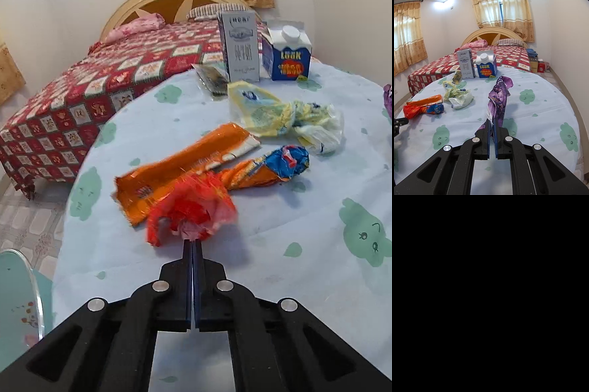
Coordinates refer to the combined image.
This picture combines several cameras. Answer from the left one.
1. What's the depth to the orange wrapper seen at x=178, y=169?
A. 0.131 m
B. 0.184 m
B
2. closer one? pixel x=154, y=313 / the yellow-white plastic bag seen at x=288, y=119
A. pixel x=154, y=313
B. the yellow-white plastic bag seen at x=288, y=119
A
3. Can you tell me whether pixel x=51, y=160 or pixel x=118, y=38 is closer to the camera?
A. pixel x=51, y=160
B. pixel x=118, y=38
A
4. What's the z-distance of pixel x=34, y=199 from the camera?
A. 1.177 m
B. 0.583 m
A
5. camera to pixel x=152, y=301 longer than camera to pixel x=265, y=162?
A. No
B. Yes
A
